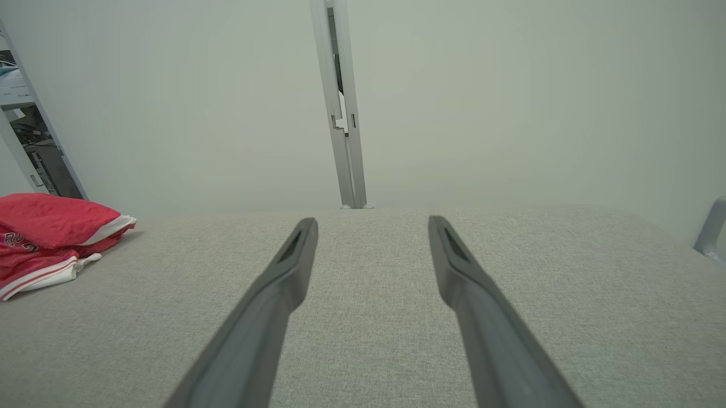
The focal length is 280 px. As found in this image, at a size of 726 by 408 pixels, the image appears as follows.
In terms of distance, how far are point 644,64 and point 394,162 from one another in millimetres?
583

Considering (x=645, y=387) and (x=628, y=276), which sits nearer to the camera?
(x=645, y=387)

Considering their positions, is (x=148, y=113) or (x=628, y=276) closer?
(x=628, y=276)

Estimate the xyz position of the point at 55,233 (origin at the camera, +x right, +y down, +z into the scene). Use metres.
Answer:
(-0.449, 0.046, 0.390)

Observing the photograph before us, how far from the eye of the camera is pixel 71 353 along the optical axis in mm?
272

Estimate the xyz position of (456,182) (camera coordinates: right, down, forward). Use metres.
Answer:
(0.248, -0.054, 0.751)

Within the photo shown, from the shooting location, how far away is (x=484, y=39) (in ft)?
1.997

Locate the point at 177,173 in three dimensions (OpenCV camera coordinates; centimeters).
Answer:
(-58.7, -9.2, 87.9)

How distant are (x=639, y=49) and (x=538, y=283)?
63.8 centimetres

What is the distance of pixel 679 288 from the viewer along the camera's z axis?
26.7 cm

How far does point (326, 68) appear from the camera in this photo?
688mm

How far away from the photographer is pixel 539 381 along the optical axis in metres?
0.055

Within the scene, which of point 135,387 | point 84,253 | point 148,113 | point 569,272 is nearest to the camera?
point 135,387

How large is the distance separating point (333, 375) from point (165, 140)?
90.1cm

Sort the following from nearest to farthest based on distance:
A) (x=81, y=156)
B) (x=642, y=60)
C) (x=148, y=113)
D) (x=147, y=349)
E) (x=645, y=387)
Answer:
(x=645, y=387) → (x=147, y=349) → (x=642, y=60) → (x=148, y=113) → (x=81, y=156)

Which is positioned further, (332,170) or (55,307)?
(332,170)

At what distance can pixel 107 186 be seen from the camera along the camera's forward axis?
945mm

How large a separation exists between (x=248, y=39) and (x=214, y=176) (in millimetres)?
409

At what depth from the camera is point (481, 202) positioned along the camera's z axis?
75.8 centimetres

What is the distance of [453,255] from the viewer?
0.089 metres

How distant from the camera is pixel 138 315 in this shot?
0.308 m

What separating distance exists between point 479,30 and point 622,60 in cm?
31.4

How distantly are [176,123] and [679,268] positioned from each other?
1075mm
